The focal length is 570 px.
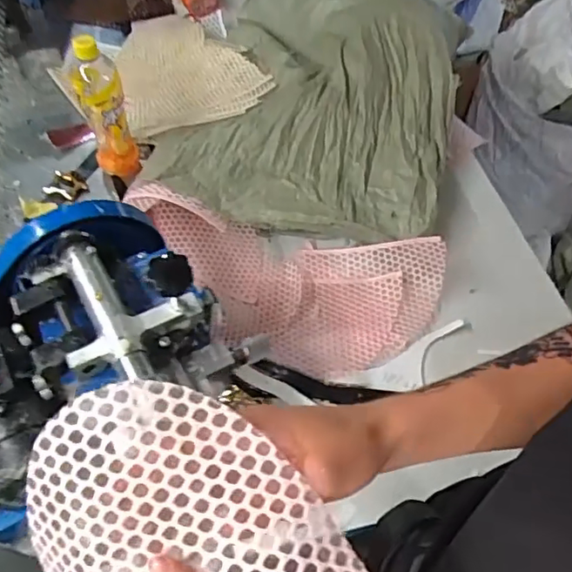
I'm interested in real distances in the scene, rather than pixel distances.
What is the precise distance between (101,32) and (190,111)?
32.8 cm

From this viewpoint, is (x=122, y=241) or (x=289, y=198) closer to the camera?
(x=122, y=241)

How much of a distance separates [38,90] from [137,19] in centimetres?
25.6

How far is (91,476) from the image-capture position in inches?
10.82

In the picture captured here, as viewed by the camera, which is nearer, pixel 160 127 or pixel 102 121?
pixel 102 121

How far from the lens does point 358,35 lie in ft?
3.161

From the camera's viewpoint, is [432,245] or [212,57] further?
[212,57]

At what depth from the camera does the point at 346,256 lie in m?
0.831

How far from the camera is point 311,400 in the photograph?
0.710 metres

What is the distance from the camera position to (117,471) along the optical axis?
27.4 centimetres

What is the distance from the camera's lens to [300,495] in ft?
0.917

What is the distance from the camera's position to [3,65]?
1.072m

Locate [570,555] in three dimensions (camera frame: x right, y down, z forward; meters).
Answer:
(0.127, 0.121, 0.253)

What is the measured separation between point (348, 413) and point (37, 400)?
340mm

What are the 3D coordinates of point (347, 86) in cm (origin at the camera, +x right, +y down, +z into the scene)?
(9.9, -32.2, 94.4)

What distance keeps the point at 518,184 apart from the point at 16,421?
1.540 meters

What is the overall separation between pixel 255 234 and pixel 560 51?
0.982m

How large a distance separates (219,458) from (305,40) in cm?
90.7

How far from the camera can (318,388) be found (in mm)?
719

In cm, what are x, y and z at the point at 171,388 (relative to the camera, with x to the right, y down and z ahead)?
(-5.9, 5.3, 28.5)

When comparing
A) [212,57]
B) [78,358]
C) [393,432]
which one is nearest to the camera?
[393,432]

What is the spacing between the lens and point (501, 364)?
37.4 cm

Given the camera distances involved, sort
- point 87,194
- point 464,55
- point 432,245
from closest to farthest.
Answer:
point 432,245
point 87,194
point 464,55
